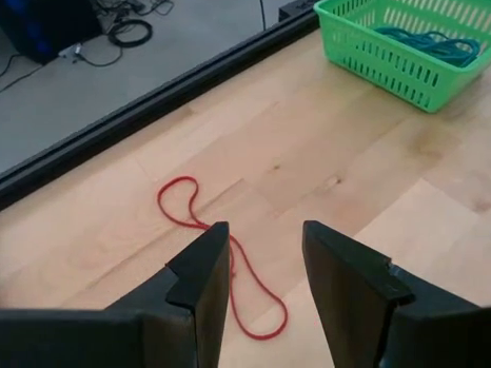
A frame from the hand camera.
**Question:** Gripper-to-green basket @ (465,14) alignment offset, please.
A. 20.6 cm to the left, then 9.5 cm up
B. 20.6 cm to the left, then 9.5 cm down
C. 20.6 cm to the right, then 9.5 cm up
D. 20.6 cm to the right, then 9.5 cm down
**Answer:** C.

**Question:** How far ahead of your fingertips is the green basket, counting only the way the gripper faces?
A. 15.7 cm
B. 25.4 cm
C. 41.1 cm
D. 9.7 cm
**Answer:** B.

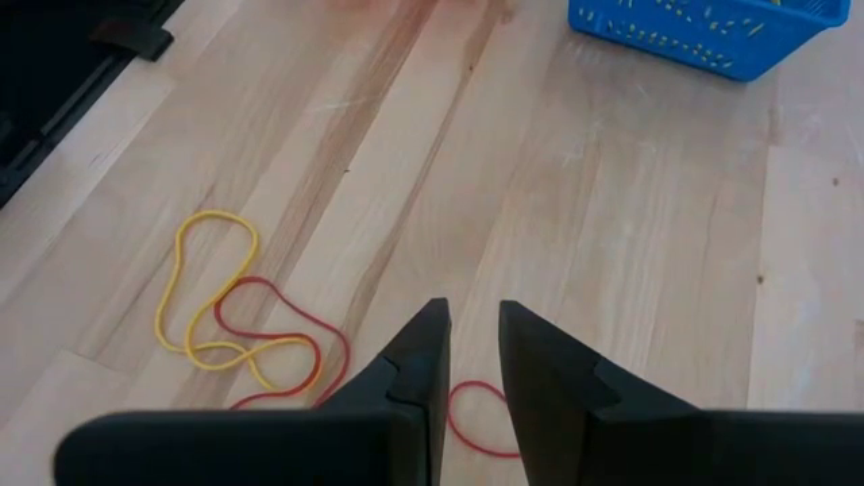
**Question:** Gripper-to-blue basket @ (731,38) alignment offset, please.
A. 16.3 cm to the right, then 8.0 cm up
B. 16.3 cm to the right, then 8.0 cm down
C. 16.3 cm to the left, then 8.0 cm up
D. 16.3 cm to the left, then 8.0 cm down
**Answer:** A.

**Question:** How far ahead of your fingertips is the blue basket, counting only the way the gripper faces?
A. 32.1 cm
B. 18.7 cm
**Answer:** B.

